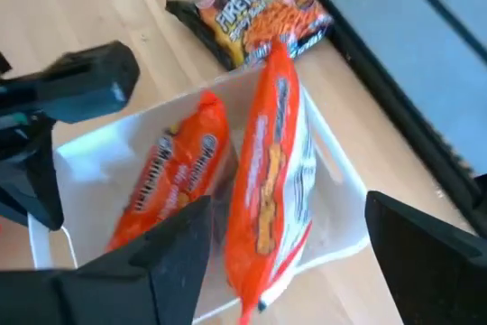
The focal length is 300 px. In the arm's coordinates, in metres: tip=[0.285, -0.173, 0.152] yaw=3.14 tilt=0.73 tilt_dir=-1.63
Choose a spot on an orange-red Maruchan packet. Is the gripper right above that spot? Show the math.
Orange-red Maruchan packet: pixel (269, 221)
Spot straight below the gripper: (276, 229)
Gap right in the image ≈ -0.003 m
Gap up in the image ≈ 0.004 m
Image right, in the arm's axes = (cos(yaw), sin(yaw)) = (cos(3.14), sin(3.14)) = (-1.000, 0.002)
Image up, in the arm's axes = (-sin(yaw), cos(yaw)) = (-0.002, -1.000)
Move = gap right · image right + gap up · image up = -0.003 · (-1.000, 0.002) + 0.004 · (-0.002, -1.000) = (0.003, -0.004) m
New position = tip + move = (0.285, -0.173) + (0.003, -0.004) = (0.288, -0.177) m
Length of the move = √(0.003² + (-0.004)²) = 0.005 m
Lined up (within 0.02 m)? 0.005 < 0.02, so yes
